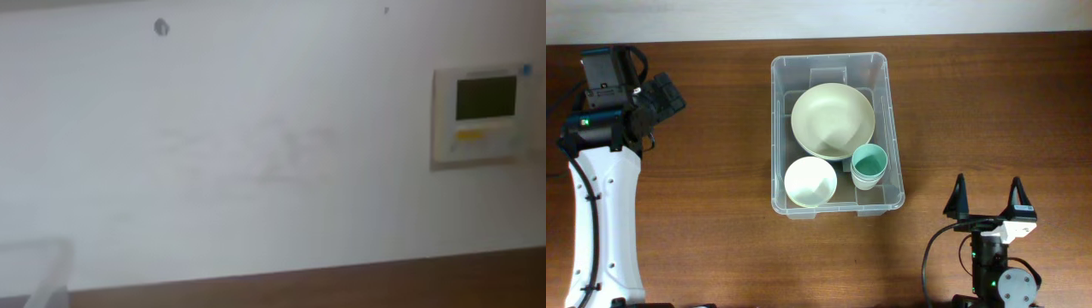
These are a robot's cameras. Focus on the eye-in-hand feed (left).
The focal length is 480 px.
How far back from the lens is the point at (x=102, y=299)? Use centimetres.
approx. 60.3 centimetres

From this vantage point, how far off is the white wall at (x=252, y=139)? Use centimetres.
approx. 61.1 centimetres

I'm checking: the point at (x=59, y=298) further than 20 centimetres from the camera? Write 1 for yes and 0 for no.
1

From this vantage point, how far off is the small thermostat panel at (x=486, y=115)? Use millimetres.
approx. 642 millimetres

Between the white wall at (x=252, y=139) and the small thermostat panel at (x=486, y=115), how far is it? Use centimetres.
approx. 30.3 centimetres

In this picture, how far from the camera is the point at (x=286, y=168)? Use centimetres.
approx. 62.6 centimetres

